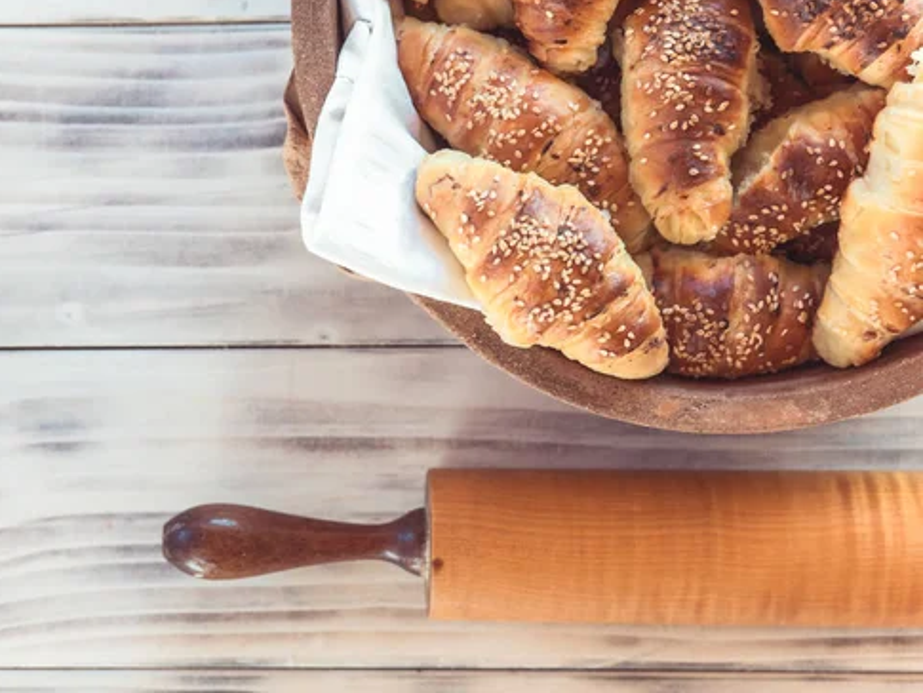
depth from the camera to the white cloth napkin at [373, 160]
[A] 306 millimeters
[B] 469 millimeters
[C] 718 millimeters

[C]

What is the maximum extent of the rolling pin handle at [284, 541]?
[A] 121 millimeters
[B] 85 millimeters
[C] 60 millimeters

[A]

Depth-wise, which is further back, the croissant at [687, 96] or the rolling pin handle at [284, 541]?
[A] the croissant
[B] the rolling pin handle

[B]

